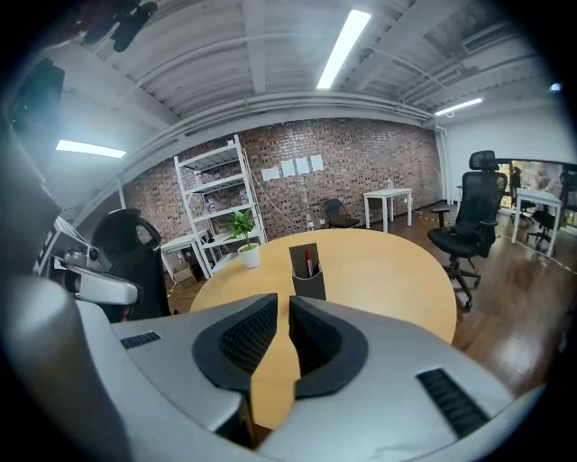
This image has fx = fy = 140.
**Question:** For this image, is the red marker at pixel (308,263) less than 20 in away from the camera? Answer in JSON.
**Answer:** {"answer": true}

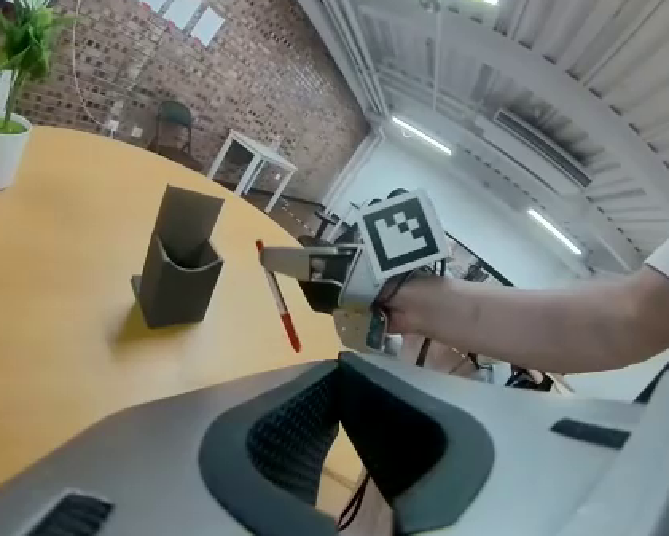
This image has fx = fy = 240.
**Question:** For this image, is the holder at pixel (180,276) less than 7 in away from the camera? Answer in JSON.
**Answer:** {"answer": false}

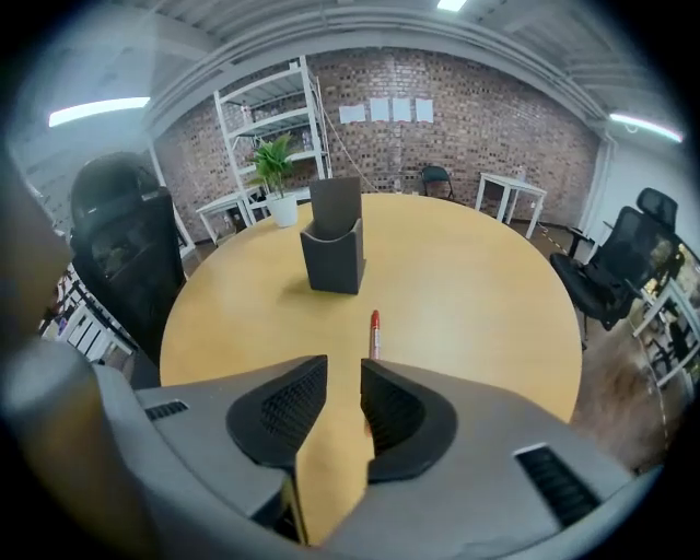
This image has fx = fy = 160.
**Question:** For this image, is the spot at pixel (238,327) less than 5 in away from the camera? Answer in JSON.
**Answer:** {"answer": false}

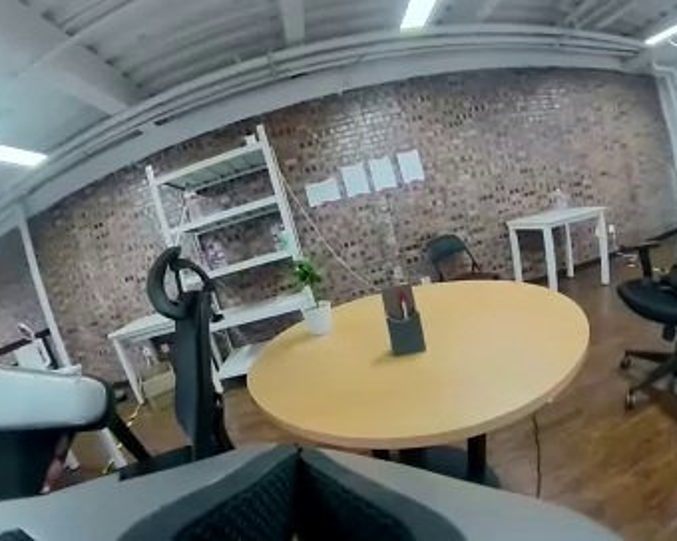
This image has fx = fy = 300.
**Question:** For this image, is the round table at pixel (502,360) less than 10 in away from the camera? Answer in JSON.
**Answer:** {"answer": false}

